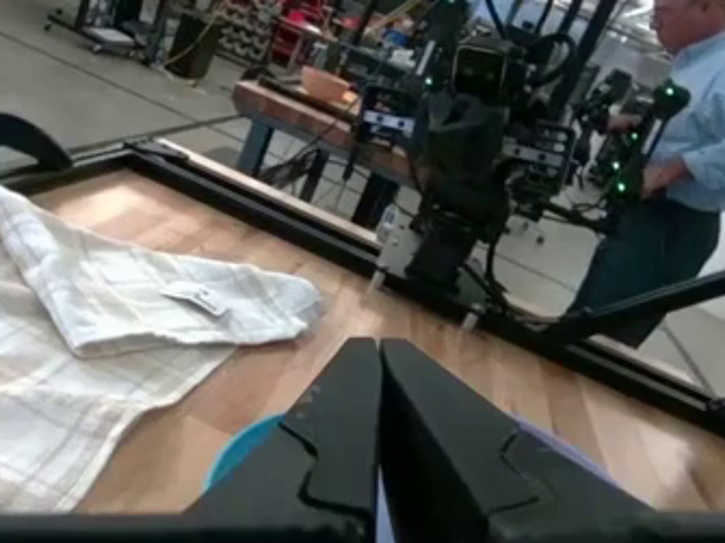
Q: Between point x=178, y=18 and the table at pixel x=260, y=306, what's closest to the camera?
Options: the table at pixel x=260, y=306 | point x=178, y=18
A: the table at pixel x=260, y=306
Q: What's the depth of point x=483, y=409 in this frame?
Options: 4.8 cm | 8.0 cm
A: 8.0 cm
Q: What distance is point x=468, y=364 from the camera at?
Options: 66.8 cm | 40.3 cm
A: 66.8 cm
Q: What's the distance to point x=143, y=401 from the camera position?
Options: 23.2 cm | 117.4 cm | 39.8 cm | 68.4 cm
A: 39.8 cm
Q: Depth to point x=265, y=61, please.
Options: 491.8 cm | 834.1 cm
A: 491.8 cm
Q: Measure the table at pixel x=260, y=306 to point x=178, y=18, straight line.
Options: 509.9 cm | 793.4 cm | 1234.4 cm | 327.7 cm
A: 509.9 cm
